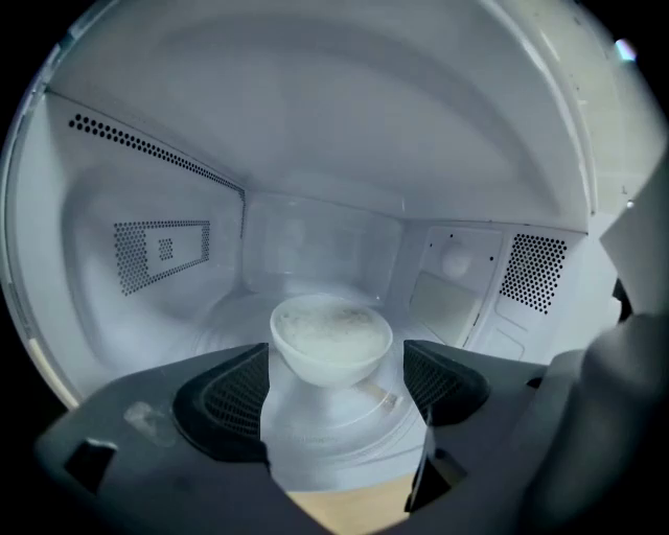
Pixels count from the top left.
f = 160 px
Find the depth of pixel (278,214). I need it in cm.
The depth is 24.1 centimetres.
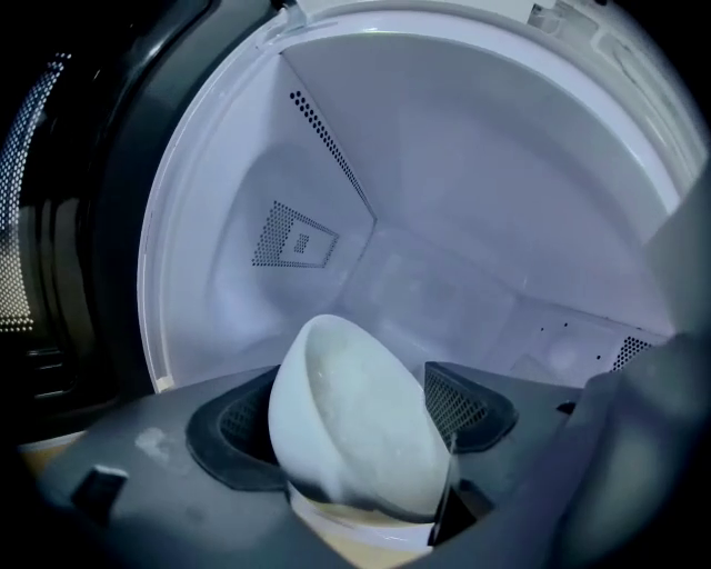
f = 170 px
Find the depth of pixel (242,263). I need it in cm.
The depth is 11.7 centimetres.
